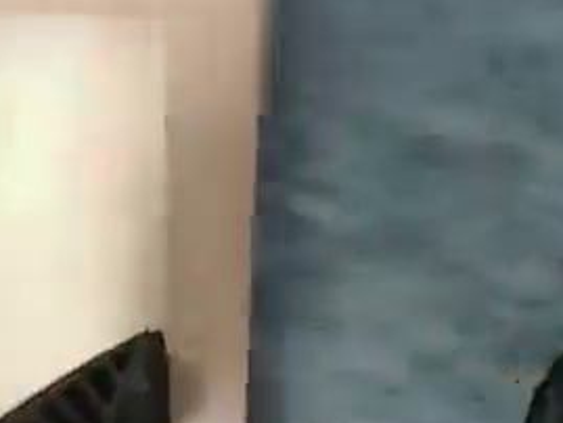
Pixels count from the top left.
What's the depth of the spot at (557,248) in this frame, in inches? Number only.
4.7
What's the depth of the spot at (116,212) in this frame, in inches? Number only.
4.4
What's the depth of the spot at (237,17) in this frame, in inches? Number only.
3.8
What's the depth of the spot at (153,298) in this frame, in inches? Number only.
4.6
